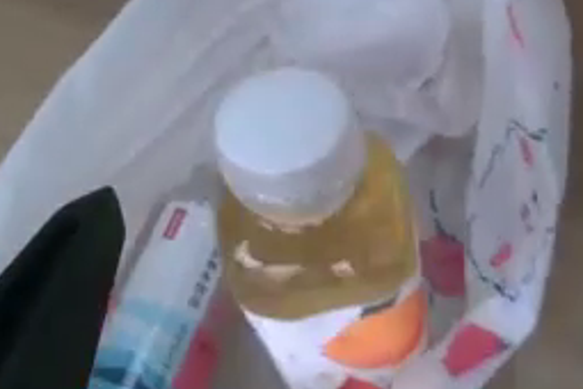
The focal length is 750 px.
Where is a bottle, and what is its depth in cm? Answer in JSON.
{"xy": [316, 216], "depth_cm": 21.0}
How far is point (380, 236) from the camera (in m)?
0.222
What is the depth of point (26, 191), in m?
0.285
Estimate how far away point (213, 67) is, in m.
0.363
